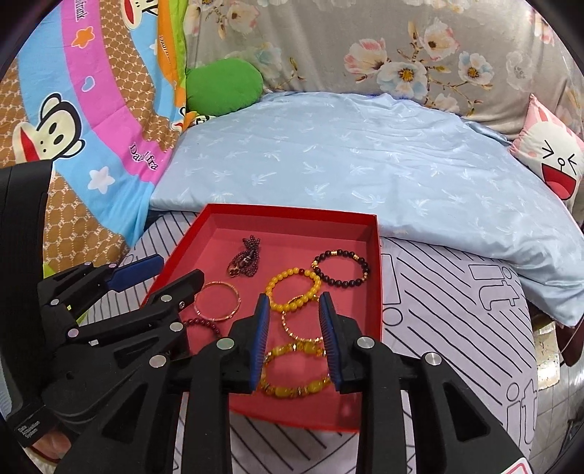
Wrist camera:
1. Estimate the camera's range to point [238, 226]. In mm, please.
332
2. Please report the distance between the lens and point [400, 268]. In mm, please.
267
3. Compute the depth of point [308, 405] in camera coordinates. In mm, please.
169
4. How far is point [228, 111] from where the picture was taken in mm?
756
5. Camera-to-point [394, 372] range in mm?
61
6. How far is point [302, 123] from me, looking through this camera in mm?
575
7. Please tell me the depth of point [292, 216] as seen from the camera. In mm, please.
298
